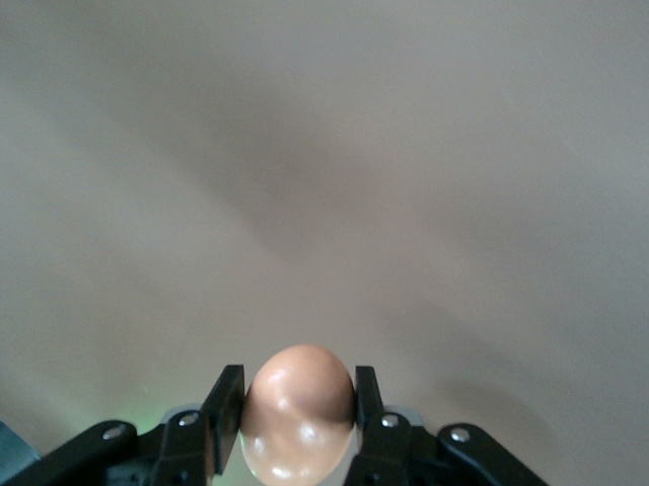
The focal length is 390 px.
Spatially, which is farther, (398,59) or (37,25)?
(37,25)

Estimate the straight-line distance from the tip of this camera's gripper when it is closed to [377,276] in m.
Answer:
0.131

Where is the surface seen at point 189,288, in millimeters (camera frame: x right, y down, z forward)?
(-127, 40, 360)

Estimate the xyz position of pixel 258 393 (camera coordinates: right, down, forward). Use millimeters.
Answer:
(-26, 56, 147)

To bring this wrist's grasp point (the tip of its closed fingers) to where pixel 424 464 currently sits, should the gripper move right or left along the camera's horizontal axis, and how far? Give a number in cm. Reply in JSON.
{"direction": "right", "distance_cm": 3.7}

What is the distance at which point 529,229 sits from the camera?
0.229 metres

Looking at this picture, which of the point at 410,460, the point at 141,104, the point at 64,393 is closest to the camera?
the point at 410,460

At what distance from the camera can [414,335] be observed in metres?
0.288

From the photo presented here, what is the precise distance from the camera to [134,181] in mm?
334

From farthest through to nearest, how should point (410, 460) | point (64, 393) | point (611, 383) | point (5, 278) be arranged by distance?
1. point (64, 393)
2. point (5, 278)
3. point (611, 383)
4. point (410, 460)

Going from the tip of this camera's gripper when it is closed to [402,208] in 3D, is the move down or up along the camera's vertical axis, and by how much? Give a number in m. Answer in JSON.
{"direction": "up", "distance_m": 0.083}

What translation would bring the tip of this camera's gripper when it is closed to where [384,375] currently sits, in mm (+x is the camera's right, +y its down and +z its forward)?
(57, 45, 149)

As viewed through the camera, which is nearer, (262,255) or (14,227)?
(262,255)

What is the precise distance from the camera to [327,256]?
290 millimetres

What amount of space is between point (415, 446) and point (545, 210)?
0.551ft

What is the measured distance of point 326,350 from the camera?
159 millimetres

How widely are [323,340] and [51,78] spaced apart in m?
0.315

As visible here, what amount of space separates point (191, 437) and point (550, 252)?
21.4 centimetres

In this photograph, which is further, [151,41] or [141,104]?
[141,104]

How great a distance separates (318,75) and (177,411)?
20.1 centimetres

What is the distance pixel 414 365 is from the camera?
0.298 meters

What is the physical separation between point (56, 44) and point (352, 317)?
12.50 inches

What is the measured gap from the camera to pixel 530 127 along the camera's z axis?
209 mm

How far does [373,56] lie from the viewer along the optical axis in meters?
0.225

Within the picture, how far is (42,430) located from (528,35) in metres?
0.810

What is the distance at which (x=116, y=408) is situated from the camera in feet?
1.642

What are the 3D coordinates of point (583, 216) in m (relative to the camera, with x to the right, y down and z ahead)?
(0.142, -0.016, 0.216)
